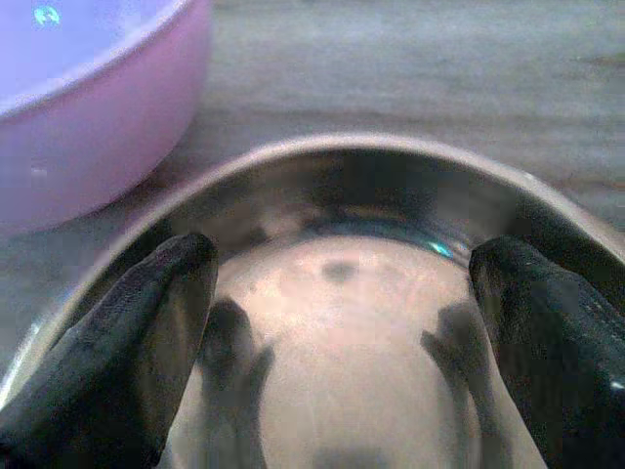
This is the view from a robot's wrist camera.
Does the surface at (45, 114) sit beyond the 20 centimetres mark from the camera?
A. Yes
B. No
B
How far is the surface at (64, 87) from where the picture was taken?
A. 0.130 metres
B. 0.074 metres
B
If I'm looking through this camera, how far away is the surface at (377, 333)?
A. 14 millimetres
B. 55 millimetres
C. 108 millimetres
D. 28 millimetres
C
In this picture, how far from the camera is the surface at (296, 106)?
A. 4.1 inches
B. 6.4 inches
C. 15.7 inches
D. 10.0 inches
B
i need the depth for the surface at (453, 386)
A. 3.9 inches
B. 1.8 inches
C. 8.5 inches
A
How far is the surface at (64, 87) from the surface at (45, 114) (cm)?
0.7 centimetres
